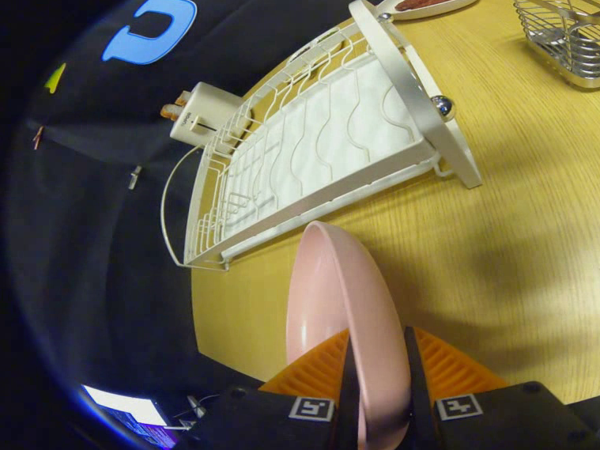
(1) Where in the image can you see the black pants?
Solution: No black pants in view, so I can't say.
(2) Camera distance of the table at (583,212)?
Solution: About 8.1 centimeters
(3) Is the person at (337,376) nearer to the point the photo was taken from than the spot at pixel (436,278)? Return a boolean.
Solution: I can't see the person here.
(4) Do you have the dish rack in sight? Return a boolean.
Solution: True
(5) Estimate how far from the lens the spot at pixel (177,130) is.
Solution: About 46.0 centimeters
